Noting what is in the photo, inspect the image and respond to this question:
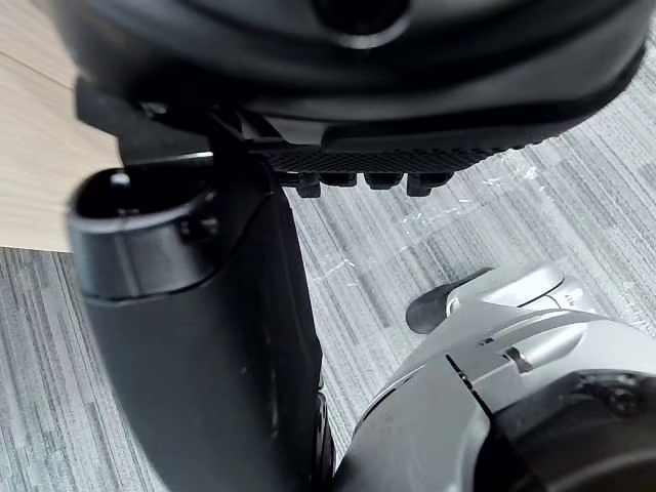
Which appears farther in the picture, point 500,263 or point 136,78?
point 500,263

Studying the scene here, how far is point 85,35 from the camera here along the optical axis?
46mm

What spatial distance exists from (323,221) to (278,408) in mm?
534

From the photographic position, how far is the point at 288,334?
0.07 metres

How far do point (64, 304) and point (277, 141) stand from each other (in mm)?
909

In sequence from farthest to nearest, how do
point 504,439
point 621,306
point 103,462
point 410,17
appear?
point 103,462
point 621,306
point 504,439
point 410,17

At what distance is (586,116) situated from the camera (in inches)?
2.48

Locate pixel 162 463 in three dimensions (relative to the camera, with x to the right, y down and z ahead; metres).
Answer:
(-0.035, 0.044, 0.063)

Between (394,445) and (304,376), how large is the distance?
0.03 meters

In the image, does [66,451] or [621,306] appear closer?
[621,306]

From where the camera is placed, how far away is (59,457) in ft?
2.22

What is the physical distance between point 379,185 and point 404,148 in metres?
0.04

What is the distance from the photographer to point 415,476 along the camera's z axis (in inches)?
2.85

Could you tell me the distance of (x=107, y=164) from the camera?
12.94 inches

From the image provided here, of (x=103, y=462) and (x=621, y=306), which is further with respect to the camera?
(x=103, y=462)

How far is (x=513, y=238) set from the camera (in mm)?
497

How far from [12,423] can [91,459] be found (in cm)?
28.1

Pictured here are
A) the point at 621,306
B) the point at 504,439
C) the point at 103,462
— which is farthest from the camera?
the point at 103,462

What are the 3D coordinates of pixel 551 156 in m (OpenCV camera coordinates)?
(0.353, -0.154, 0.496)

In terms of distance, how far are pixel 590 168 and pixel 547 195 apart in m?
0.07

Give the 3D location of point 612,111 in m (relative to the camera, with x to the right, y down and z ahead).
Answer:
(0.442, -0.223, 0.479)

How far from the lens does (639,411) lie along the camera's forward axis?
64 mm

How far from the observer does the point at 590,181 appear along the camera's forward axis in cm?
47.8
